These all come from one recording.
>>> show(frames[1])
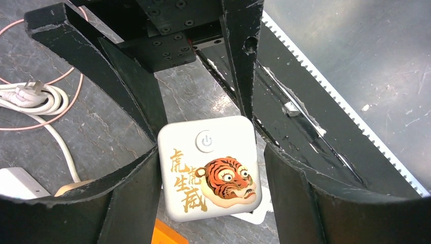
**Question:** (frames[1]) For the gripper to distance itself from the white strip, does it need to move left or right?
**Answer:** Left.

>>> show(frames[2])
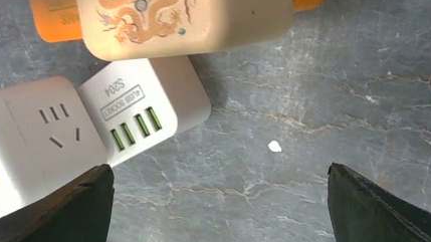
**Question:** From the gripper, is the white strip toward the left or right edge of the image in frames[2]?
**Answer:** Left.

